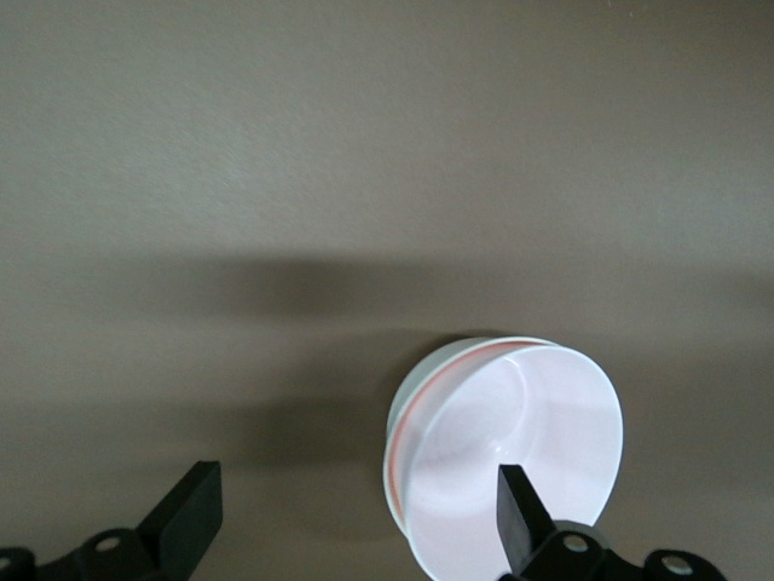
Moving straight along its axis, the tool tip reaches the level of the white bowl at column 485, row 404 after 9.0 centimeters.
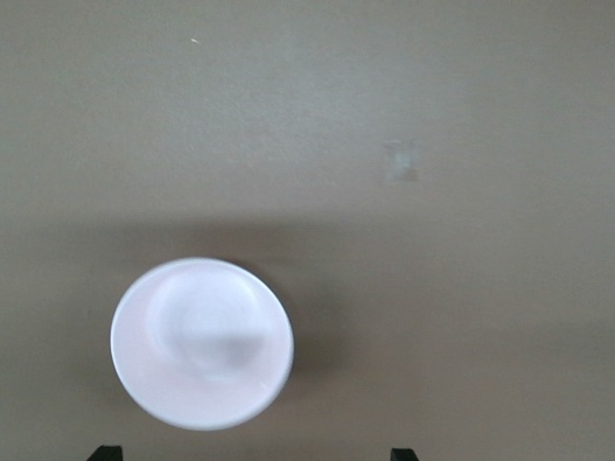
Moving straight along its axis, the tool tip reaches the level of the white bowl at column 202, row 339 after 17.5 centimeters.
